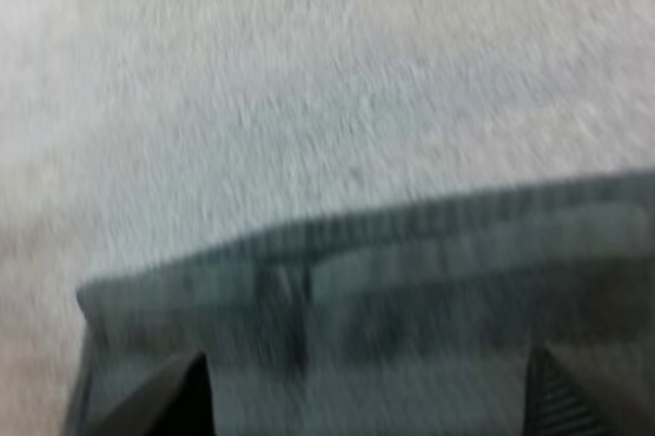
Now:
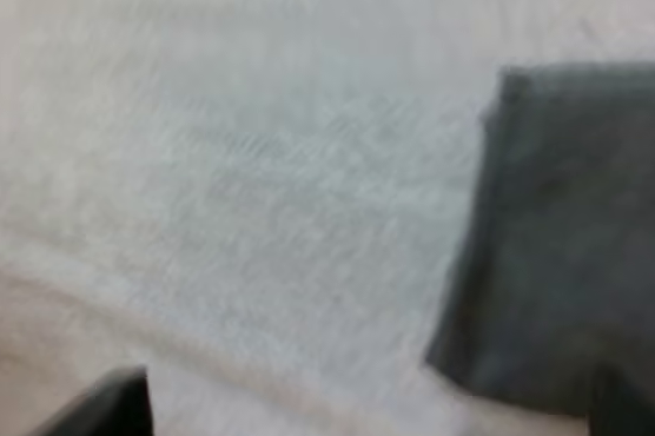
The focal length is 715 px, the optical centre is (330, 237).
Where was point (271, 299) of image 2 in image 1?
out of view
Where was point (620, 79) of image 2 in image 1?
[388, 221]
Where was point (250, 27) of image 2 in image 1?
[41, 250]
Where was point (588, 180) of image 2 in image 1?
[382, 343]
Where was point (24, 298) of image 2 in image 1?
out of view
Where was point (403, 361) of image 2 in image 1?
out of view
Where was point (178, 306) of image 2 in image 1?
out of view
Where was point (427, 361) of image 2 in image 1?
out of view
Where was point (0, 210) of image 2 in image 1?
out of view
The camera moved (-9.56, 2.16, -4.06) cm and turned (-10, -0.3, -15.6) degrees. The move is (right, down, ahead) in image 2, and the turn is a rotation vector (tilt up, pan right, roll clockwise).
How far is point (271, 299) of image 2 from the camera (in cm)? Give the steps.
Same point in image 1: out of view, so can't triangulate
Depth by eye ≈ 38.2 cm
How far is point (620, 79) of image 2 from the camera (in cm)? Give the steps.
Same point in image 1: (388, 221)
Lens distortion: small
With the camera's turn undone = (388, 221) rotated by (10, 0.3, 15.6) degrees = (412, 113)
Shift in x = 412 - 620 = -208 px
Pixels from centre = 412 - 330 = 82 px
Depth = (focal length · move right - pixels from centre · move ahead) / shift = (715 · (-9.56) - 82 · (-4.06)) / (-208) = (-6835.4 - (-332.92)) / (-208) = -6502.48 / (-208) = 31.3 cm
